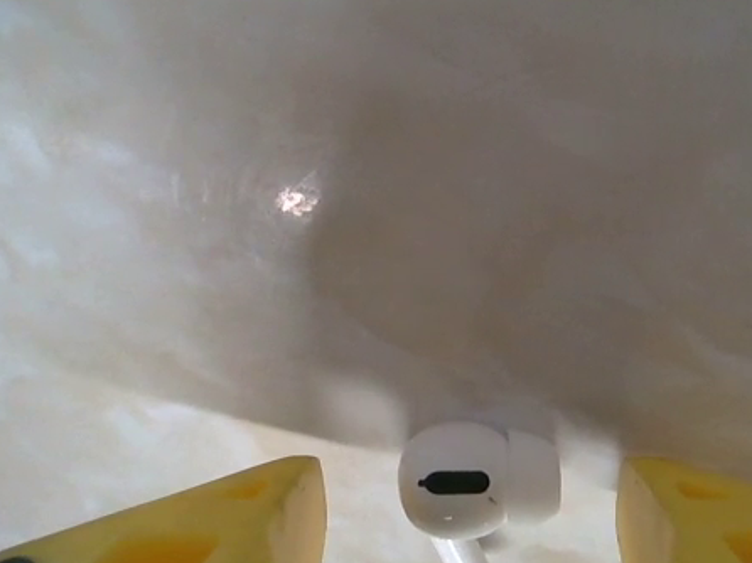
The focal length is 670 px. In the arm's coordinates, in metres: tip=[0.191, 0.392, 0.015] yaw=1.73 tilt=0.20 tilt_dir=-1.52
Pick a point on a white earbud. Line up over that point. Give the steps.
White earbud: at (469, 476)
Spot straight below the gripper: (471, 488)
Gap right in the picture ~ 0.000 m
Gap up in the picture ~ 0.006 m
Picture right, in the arm's axes = (cos(yaw), sin(yaw)) = (cos(1.73), sin(1.73)) = (-0.159, 0.987)
Picture up, in the arm's axes = (-sin(yaw), cos(yaw)) = (-0.987, -0.159)
Move = gap right * picture right + gap up * picture up = 0.000 * (-0.159, 0.987) + 0.006 * (-0.987, -0.159) = (-0.006, -0.001) m
New position = tip + move = (0.191, 0.392) + (-0.006, -0.001) = (0.185, 0.391) m
Distance to move = sqrt((-0.006)**2 + (-0.001)**2) = 0.006 m
Already lined up (within 0.02 m)? 0.006 < 0.02, so yes
